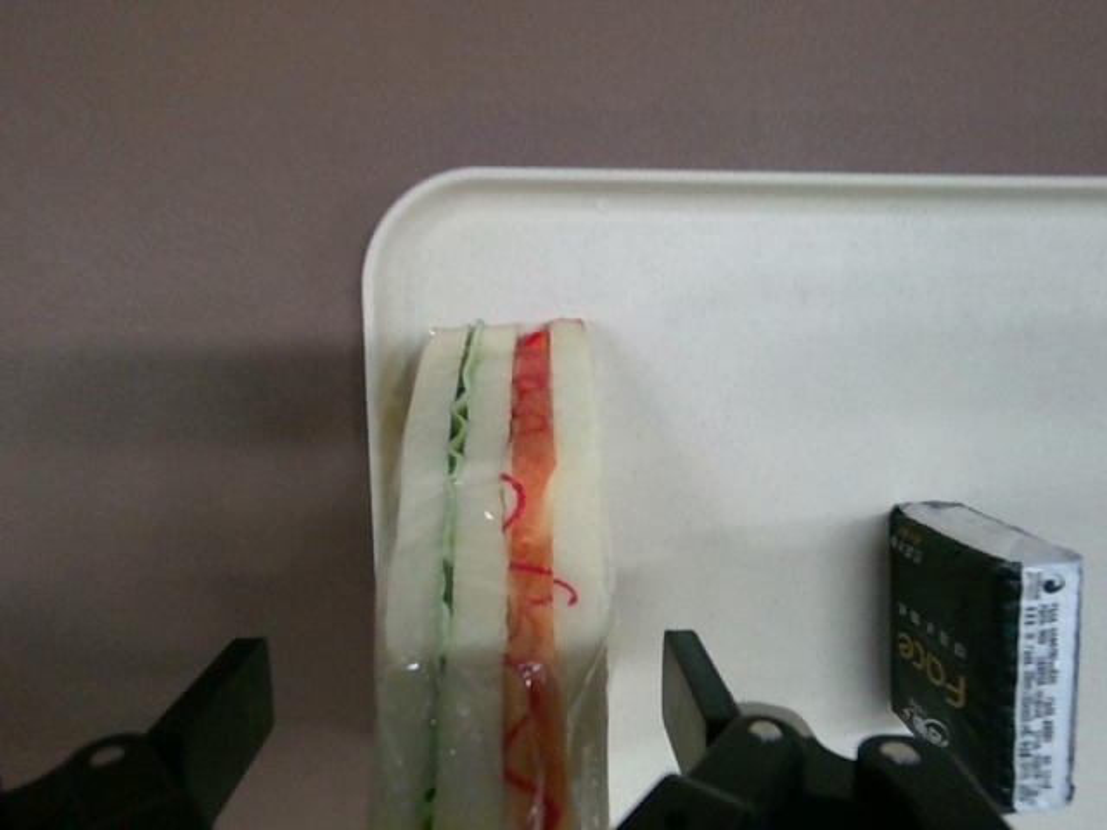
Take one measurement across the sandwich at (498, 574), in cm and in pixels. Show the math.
True size ≈ 4.7 cm
Endpoints: (388, 572), (613, 578)
Size in pixels = √((613 − 388)² + (578 − 572)²) = 225 px
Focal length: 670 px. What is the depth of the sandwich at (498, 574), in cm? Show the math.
Distance from the camera = focal length × true size / size in pixels = 670 × 4.7 / 225 = 14.0 cm
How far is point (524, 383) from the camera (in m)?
0.175
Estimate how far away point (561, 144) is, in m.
0.202
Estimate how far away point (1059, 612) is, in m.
0.170
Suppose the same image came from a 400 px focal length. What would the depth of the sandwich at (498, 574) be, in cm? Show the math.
Distance from the camera = focal length × true size / size in pixels = 400 × 4.7 / 225 = 8.4 cm
